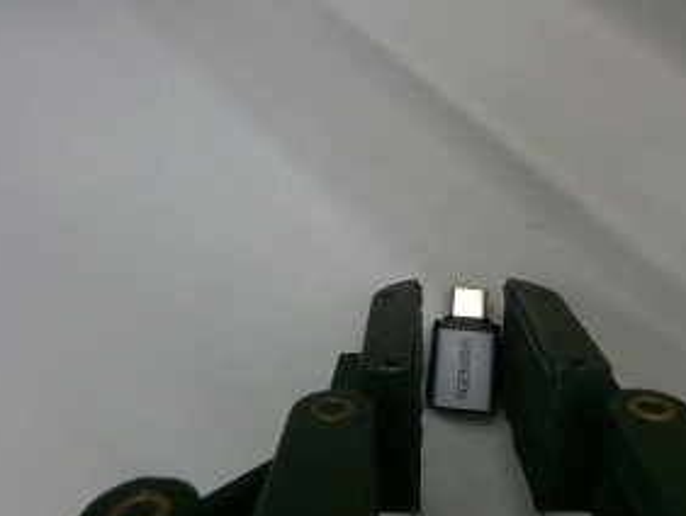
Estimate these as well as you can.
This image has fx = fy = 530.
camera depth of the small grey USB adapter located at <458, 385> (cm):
11
